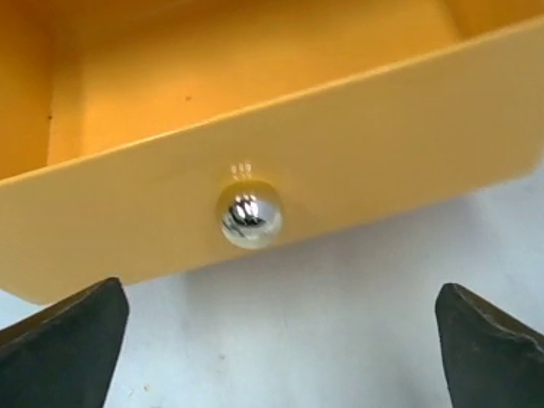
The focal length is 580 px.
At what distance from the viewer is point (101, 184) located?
183 mm

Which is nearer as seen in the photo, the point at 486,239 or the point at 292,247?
the point at 486,239

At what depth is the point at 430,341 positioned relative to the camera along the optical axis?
29.2 cm

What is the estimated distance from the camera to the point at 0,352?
3.76 inches

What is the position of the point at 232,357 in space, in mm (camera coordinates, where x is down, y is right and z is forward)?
(85, -22, 316)

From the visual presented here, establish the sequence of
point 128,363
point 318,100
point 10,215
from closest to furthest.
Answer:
point 318,100 < point 10,215 < point 128,363

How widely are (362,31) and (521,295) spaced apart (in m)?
0.16

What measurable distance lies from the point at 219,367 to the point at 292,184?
0.16m

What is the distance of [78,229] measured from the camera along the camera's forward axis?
0.657 ft

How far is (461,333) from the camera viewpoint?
0.13 metres

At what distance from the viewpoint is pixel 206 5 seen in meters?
0.32

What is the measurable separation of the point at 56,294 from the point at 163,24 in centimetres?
15.9

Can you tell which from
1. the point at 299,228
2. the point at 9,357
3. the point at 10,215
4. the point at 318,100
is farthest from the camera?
the point at 299,228

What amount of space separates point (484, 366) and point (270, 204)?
0.324 feet

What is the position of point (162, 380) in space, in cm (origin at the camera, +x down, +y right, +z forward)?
(9.9, -6.1, 32.0)

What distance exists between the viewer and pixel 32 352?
0.331 ft

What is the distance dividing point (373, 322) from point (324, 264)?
45mm

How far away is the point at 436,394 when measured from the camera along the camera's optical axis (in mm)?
277

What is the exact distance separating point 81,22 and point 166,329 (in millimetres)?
178

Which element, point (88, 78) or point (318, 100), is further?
point (88, 78)

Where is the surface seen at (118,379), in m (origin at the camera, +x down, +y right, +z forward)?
(0.100, -0.088, 0.327)

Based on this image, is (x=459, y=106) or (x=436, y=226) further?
(x=436, y=226)

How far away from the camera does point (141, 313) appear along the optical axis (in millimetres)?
345
